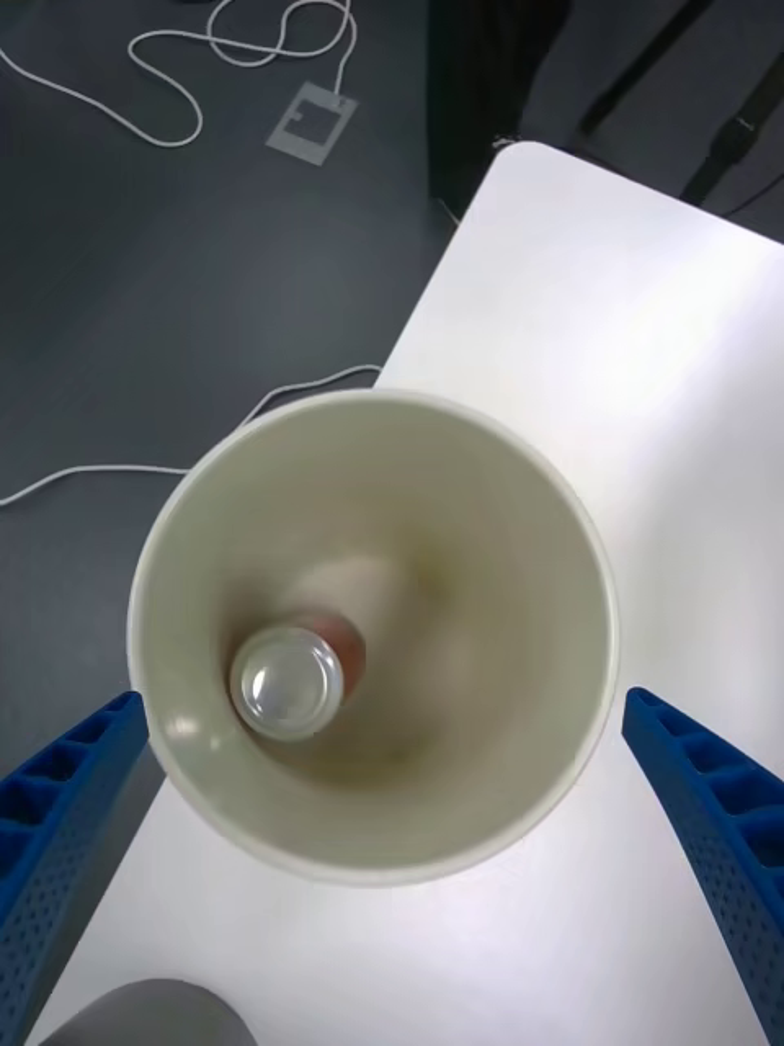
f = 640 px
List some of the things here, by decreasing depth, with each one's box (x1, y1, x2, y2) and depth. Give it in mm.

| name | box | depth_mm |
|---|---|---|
| black tripod | [578, 0, 784, 206] | 940 |
| beige cup | [127, 391, 617, 884] | 420 |
| gray round object | [230, 626, 343, 742] | 318 |

